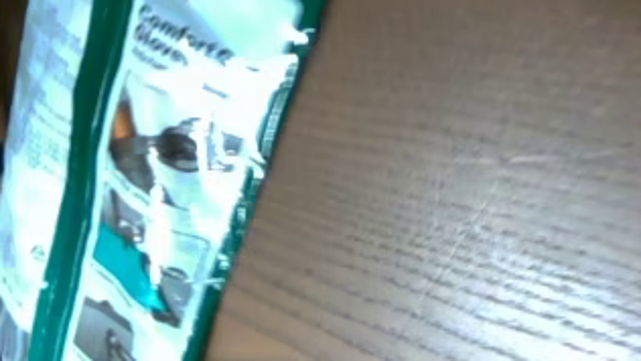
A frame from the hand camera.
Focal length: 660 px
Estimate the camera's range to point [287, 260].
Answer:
I'd say 23.1 centimetres.
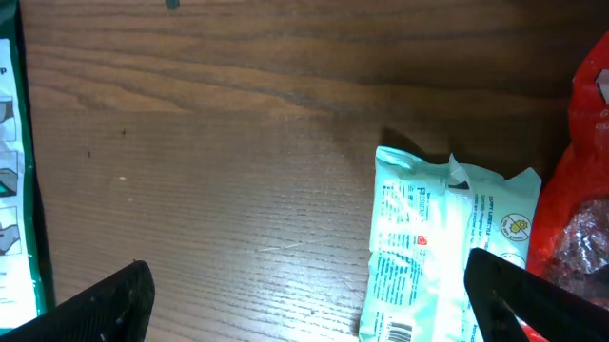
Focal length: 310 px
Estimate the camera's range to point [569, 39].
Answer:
I'd say 16.2 centimetres.
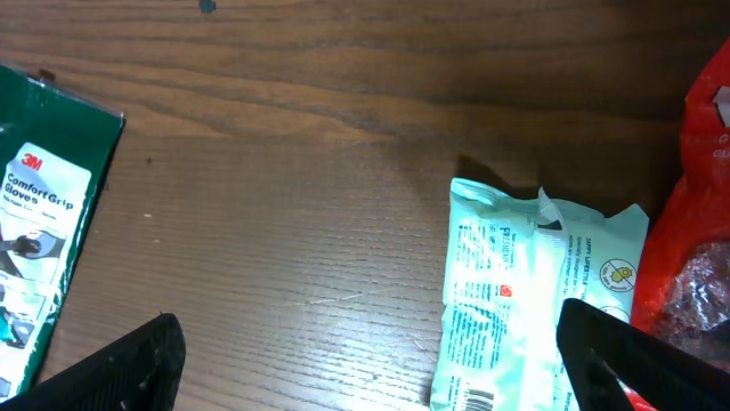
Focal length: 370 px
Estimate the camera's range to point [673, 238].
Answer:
I'd say 15.1 centimetres.
